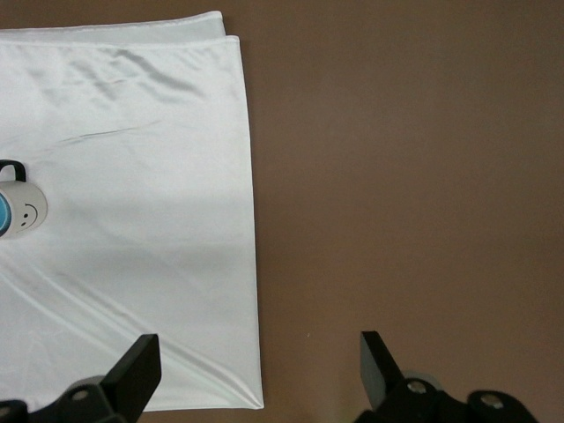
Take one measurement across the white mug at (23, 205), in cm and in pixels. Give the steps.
Actual size ≈ 11.2 cm
Endpoints: (23, 166), (23, 230)
Apparent size = 230 - 166 = 64 px
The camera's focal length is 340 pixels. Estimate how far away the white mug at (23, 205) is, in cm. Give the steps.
Distance from the camera = focal length · actual size / apparent size = 340 · 11.2 / 64 = 59.5 cm
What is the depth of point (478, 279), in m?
0.63
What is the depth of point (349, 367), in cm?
65.8
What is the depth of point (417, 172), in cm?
59.7
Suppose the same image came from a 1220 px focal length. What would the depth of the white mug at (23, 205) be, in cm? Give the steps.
Distance from the camera = focal length · actual size / apparent size = 1220 · 11.2 / 64 = 213.5 cm
